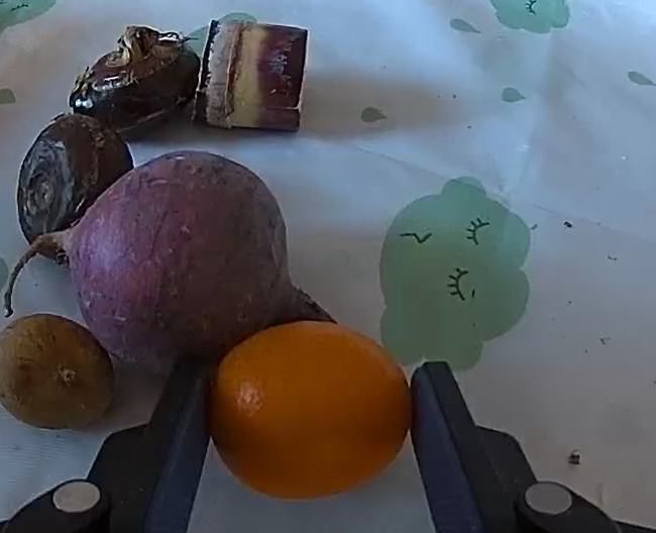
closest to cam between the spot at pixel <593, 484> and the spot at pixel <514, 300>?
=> the spot at pixel <593, 484>
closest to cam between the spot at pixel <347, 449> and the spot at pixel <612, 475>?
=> the spot at pixel <347, 449>
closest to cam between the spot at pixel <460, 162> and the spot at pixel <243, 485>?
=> the spot at pixel <243, 485>
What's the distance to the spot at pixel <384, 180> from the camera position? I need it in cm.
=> 19 cm
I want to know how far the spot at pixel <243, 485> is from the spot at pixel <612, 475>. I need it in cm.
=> 9 cm
